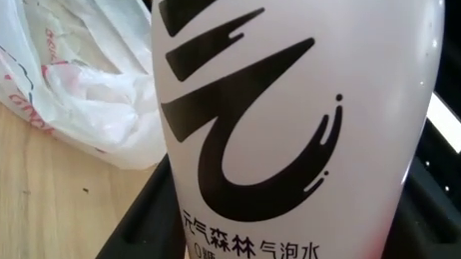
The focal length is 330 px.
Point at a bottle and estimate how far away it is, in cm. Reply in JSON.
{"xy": [297, 59], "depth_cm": 5.8}
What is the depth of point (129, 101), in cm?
31.9
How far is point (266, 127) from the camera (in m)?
0.064
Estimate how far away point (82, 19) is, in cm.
43.8
